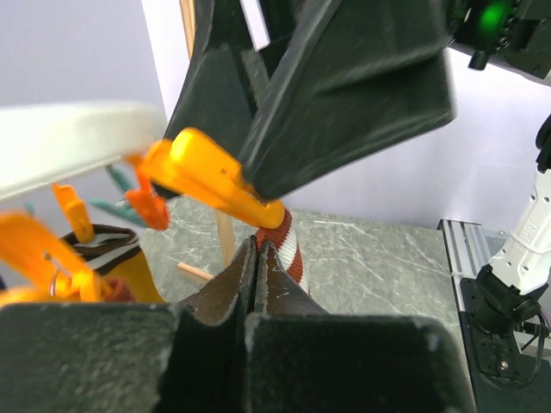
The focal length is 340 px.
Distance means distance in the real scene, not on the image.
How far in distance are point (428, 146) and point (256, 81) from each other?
0.673m

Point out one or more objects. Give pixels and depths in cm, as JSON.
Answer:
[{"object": "clip", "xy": [211, 176], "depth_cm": 11.1}]

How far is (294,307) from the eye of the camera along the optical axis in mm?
78

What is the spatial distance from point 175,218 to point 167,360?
2.820 ft

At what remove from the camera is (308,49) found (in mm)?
92

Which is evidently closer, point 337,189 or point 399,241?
point 399,241

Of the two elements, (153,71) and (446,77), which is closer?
(446,77)

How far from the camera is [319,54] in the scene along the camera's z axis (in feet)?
0.310

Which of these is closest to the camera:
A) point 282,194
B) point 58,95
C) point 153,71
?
point 282,194

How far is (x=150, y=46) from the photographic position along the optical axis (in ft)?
2.454

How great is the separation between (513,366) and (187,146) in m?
0.665

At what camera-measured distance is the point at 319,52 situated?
95mm

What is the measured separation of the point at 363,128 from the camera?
10.7 centimetres

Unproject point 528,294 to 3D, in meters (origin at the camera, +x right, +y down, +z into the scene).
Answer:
(0.379, 0.129, 0.498)

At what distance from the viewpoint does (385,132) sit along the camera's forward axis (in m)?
0.111

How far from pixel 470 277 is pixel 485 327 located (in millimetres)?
135

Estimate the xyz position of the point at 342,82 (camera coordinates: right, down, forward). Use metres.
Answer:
(0.020, -0.038, 0.100)

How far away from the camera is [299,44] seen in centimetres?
9.3
